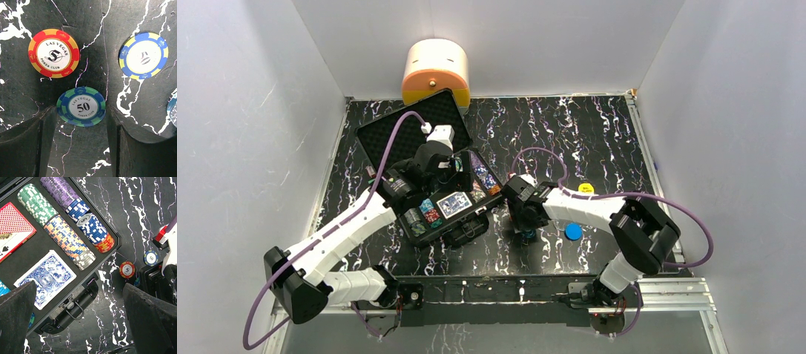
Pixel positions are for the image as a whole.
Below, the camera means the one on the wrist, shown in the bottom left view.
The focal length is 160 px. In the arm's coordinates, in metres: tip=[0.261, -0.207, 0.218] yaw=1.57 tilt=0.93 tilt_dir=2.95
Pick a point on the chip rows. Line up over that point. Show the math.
Chip rows: pixel (67, 240)
Where the gripper would land: (59, 278)
Gap right in the image ≈ 0.012 m
Gap up in the image ≈ 0.068 m
Image right, in the arm's axes = (cos(yaw), sin(yaw)) = (cos(1.57), sin(1.57)) = (0.001, 1.000)
Image up, in the arm's axes = (-sin(yaw), cos(yaw)) = (-1.000, 0.001)
Move = gap right × image right + gap up × image up = 0.012 × (0.001, 1.000) + 0.068 × (-1.000, 0.001) = (-0.068, 0.012) m
New position = tip + move = (0.261, -0.207) + (-0.068, 0.012) = (0.193, -0.195) m
Distance to move = √((-0.068)² + 0.012²) = 0.069 m
Lined up before the move (within 0.02 m)? 0.069 ≥ 0.02, so no
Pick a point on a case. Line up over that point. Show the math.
Case: pixel (37, 250)
Where the gripper would land: (59, 278)
Gap right in the image ≈ -0.038 m
Gap up in the image ≈ 0.049 m
Image right, in the arm's axes = (cos(yaw), sin(yaw)) = (cos(1.57), sin(1.57)) = (0.001, 1.000)
Image up, in the arm's axes = (-sin(yaw), cos(yaw)) = (-1.000, 0.001)
Move = gap right × image right + gap up × image up = -0.038 × (0.001, 1.000) + 0.049 × (-1.000, 0.001) = (-0.049, -0.038) m
New position = tip + move = (0.261, -0.207) + (-0.049, -0.038) = (0.212, -0.245) m
Distance to move = √((-0.049)² + (-0.038)²) = 0.062 m
Lined up before the move (within 0.02 m)? 0.062 ≥ 0.02, so no
